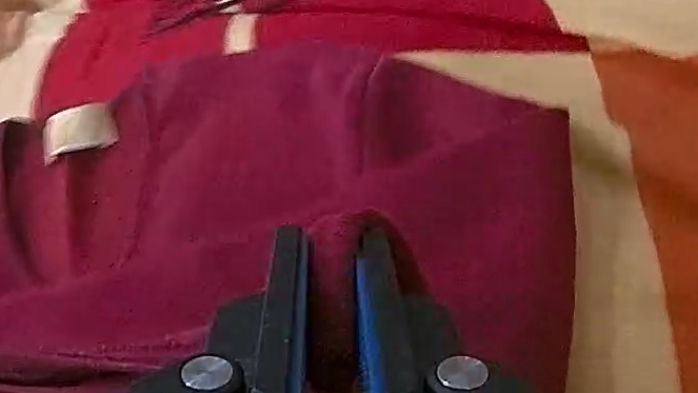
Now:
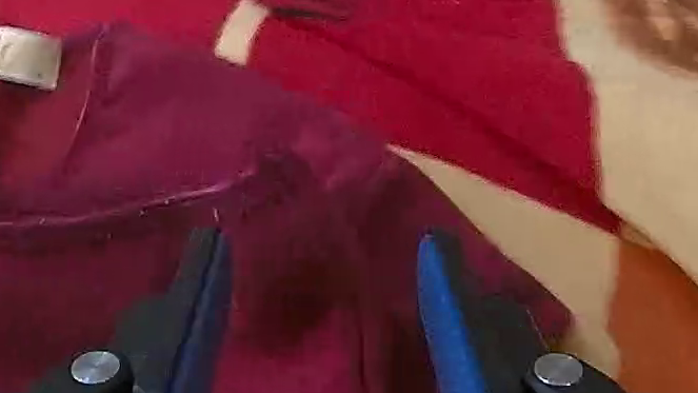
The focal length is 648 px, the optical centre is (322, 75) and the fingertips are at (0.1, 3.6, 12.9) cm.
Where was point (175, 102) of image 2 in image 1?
[213, 103]
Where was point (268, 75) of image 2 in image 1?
[276, 47]
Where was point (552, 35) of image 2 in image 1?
out of view
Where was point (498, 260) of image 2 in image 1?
[498, 102]
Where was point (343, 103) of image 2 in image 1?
[340, 44]
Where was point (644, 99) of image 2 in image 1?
out of view
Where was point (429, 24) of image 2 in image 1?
out of view
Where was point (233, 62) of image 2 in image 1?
[245, 51]
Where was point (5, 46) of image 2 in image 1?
[65, 125]
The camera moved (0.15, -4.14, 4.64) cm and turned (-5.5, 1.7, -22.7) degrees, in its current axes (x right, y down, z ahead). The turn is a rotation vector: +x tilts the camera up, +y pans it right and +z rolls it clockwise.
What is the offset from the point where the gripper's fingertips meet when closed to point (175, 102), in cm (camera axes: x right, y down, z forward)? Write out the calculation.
Same point in image 1: (213, 103)
Lens distortion: small
Without the rotation = (213, 103) rotated by (5.5, -1.7, 22.7) degrees = (203, -6)
Parallax in y = -6 - 102 = -108 px
Pixels from centre = -6 - 75 = -81 px
Depth = (focal length × move down - pixels from centre × move ahead) / parallax = (648 × (-4.14) - (-81) × 4.64) / (-108) = (-2682.72 - (-375.84)) / (-108) = -2306.88 / (-108) = 21.4 cm
Right of the camera = (x - centre x) × depth / focal length = (175 - 322) × 21.4 / 648 = -4.9 cm
Down from the camera = (y - centre y) × depth / focal length = (102 - 75) × 21.4 / 648 = 0.9 cm
Offset = (right, down, depth) - fingertips = (-4.9, 0.9, 21.4) - (0.1, 3.6, 12.9) = (-5.0, -2.7, 8.5) cm
If I closed now, would that point be between the fingertips? no
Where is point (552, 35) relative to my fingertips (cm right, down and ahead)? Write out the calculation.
Same point in image 1: out of view, so can't triangulate
Depth by eye ≈ 25.0 cm
Right of the camera ≈ 9.3 cm
Down from the camera ≈ -1.6 cm
Offset = (right, down, depth) - fingertips = (9.3, -1.6, 25.0) - (0.1, 3.6, 12.9) = (9.2, -5.2, 12.1) cm
If I closed now, would that point be between the fingertips? no
